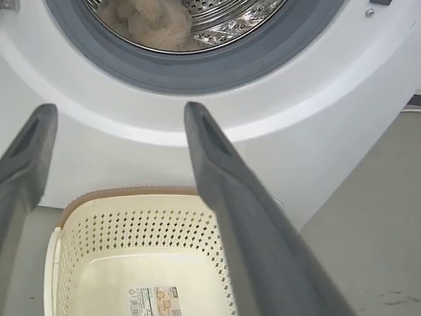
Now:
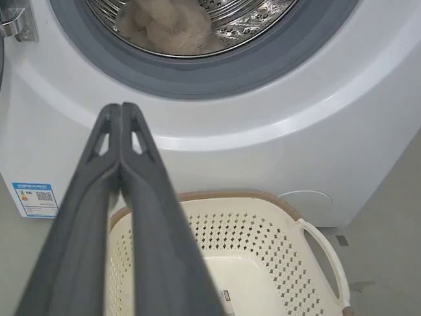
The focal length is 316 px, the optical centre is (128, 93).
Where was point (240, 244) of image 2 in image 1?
[193, 243]
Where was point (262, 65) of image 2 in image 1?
[237, 67]
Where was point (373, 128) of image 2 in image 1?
[331, 140]
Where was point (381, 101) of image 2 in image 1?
[342, 115]
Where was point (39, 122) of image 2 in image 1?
[7, 97]
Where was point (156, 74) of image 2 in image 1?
[135, 63]
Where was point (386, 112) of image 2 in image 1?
[345, 126]
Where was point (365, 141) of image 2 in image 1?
[322, 152]
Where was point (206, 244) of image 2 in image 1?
[160, 241]
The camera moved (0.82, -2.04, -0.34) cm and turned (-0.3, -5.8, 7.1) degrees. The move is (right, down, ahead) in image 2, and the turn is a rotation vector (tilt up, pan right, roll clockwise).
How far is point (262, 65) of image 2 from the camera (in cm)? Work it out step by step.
In image 1: (237, 67)
Lens distortion: small
Corrected for the turn = (237, 67) rotated by (0.3, 5.8, -7.1) degrees = (270, 48)
Shift in y = 48 − 65 = -17 px
Pixels from centre = 48 − 93 = -45 px
Depth = (focal length × move down − pixels from centre × move ahead) ÷ shift = (316 × (-2.04) − (-45) × (-0.34)) ÷ (-17) = (-644.64 − 15.3) ÷ (-17) = -659.94 ÷ (-17) = 38.8 cm
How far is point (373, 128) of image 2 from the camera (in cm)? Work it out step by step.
In image 1: (331, 140)
Lens distortion: too large to triangulate
Depth ≈ 40.3 cm
